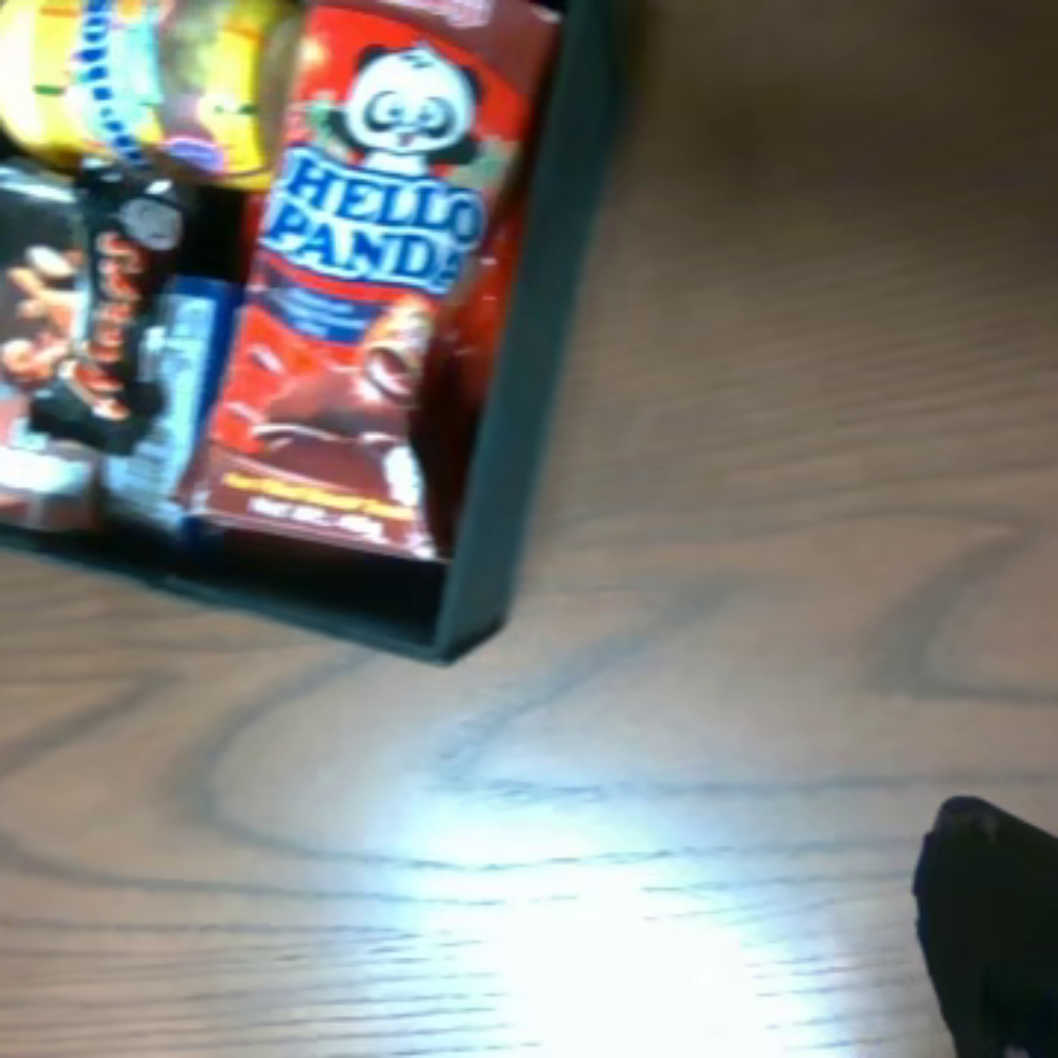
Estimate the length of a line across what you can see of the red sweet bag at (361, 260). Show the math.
Physical span ~ 4.9 cm
Edge pixels: (259, 237), (460, 283)
Span in pixels = sqrt((460 - 259)**2 + (283 - 237)**2) = 206 px
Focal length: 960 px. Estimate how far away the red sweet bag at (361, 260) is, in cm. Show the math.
Depth = focal length * physical span / span in pixels = 960 * 4.9 / 206 = 22.8 cm
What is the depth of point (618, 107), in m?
0.30
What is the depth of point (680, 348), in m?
0.30
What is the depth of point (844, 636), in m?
0.29
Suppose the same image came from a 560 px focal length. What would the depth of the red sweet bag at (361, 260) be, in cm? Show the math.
Depth = focal length * physical span / span in pixels = 560 * 4.9 / 206 = 13.3 cm
